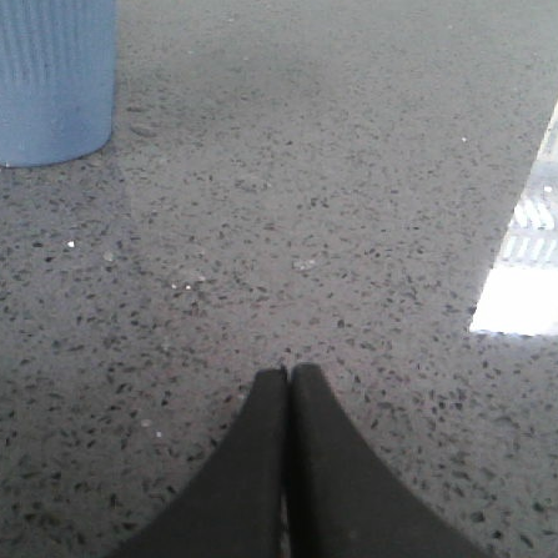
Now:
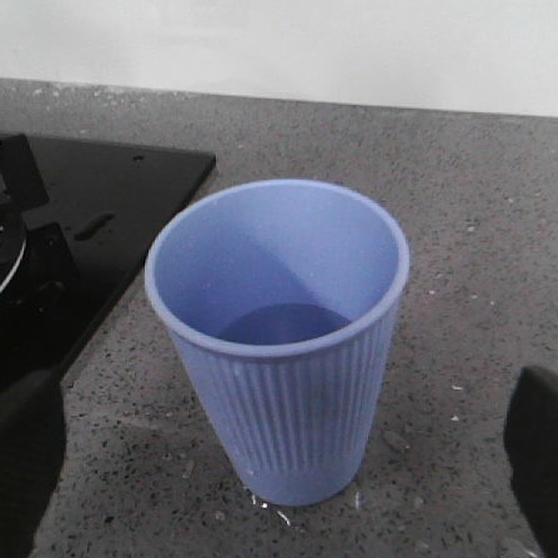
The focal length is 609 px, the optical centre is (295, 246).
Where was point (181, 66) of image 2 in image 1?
out of view
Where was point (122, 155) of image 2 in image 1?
out of view
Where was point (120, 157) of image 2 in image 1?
out of view
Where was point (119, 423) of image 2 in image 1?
out of view
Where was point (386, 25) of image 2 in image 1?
out of view
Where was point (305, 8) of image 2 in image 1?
out of view
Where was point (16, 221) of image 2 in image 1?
out of view
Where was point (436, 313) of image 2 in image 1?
[192, 63]
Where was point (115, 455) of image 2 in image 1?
out of view
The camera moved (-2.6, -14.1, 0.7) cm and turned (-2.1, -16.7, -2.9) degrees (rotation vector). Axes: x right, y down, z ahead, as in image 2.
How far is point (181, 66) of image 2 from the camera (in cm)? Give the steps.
Match in image 1: out of view, so can't triangulate
Estimated depth ≈ 50.3 cm
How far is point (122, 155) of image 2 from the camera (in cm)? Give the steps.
Match in image 1: out of view, so can't triangulate
Estimated depth ≈ 43.4 cm
